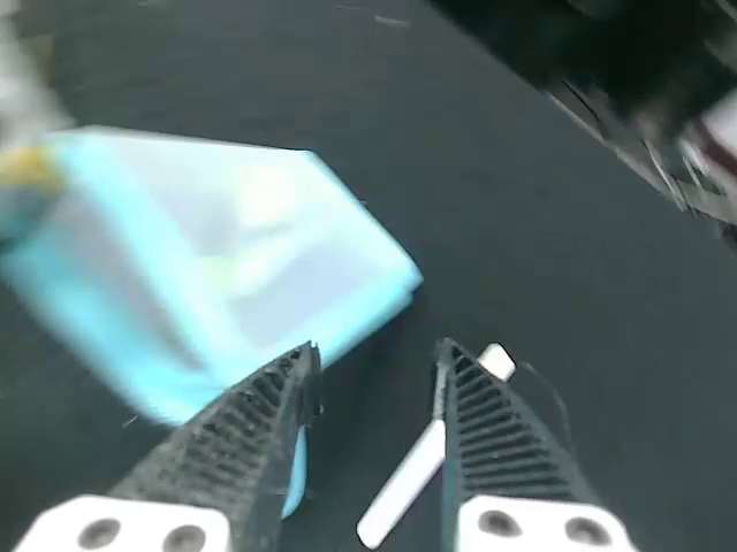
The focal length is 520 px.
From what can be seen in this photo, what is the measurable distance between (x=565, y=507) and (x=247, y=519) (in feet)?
0.156

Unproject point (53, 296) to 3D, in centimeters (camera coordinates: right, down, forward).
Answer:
(-17.0, 1.4, 29.0)

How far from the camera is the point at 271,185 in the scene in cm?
33.3

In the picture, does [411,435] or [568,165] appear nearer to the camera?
[411,435]

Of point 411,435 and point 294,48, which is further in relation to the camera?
point 294,48

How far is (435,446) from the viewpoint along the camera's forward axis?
0.298 m

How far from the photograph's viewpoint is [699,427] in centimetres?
34.0

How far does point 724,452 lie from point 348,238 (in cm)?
27.9

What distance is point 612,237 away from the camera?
38.7cm

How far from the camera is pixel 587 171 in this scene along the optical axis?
408 millimetres

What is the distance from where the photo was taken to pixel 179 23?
38.3cm

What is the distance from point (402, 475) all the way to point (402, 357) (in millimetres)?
67

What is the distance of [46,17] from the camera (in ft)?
1.185

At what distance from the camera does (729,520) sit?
31.9 centimetres

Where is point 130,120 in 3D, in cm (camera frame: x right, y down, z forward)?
(-15.2, -9.9, 34.4)

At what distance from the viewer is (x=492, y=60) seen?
0.435 meters

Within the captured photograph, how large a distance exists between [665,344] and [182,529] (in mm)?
369

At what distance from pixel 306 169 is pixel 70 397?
0.629ft

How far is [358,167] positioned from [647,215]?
226 millimetres

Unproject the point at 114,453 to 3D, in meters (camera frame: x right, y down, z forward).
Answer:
(-0.126, 0.093, 0.267)
